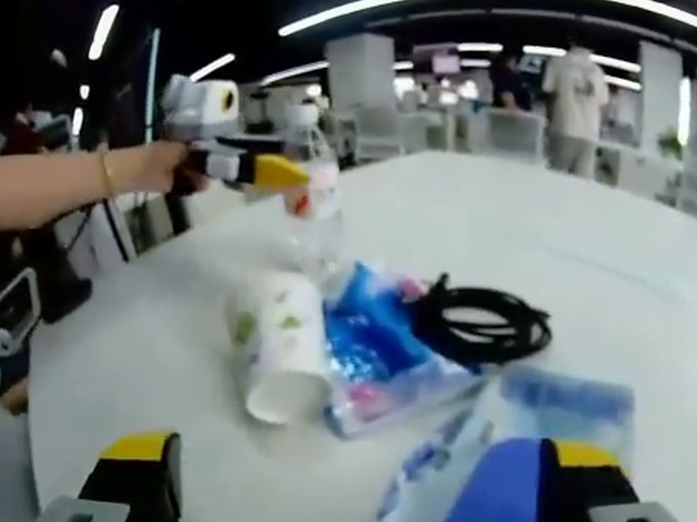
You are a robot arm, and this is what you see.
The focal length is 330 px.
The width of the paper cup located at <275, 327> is 5 cm.
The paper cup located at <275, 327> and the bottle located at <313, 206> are 17 cm apart.
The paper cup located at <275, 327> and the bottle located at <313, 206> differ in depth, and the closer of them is the paper cup.
